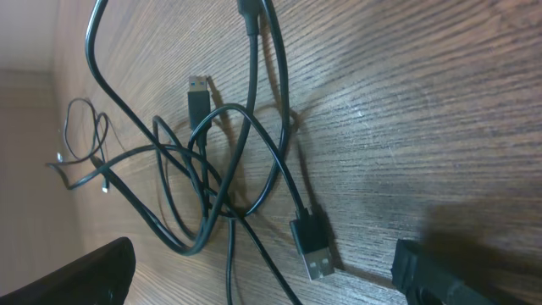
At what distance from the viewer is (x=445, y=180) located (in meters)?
0.091

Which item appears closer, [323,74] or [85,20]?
[323,74]

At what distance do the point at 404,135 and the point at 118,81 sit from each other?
1.133ft

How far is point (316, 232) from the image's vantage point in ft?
0.427

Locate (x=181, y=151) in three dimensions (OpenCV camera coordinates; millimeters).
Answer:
(-61, 0, 195)

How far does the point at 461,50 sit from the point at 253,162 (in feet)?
0.366

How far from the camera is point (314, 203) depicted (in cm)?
13.3

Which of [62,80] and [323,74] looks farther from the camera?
[62,80]

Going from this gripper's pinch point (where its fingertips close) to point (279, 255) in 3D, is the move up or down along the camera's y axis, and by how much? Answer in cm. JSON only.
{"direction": "down", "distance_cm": 2.5}

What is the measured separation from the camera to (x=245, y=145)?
16.8 cm

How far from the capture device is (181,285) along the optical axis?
0.271 m

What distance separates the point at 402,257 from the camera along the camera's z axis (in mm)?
91

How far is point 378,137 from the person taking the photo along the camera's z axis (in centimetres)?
10.6

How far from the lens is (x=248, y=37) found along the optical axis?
15.4 centimetres

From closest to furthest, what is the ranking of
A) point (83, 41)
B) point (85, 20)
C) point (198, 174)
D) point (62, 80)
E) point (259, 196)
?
point (259, 196) < point (198, 174) < point (85, 20) < point (83, 41) < point (62, 80)

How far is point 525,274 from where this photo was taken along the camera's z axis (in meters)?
0.079

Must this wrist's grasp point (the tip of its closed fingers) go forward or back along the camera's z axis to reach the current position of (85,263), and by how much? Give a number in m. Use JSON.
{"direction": "back", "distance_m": 0.024}

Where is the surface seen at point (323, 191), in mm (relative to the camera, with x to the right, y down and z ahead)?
(26, 19, 129)

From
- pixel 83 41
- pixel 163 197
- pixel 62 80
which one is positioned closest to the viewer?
pixel 163 197

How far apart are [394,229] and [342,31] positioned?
0.081 meters

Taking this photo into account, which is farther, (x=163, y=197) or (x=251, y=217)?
(x=163, y=197)

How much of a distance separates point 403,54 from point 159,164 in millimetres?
236

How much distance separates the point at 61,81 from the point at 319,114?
78.9 centimetres

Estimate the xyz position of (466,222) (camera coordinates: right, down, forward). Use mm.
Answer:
(64, 23, 88)

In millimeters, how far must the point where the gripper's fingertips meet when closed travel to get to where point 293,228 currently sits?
40

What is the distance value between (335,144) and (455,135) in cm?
4.5

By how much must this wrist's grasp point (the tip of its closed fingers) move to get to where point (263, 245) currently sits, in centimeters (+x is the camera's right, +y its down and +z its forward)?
(-0.3, 2.2, 7.2)
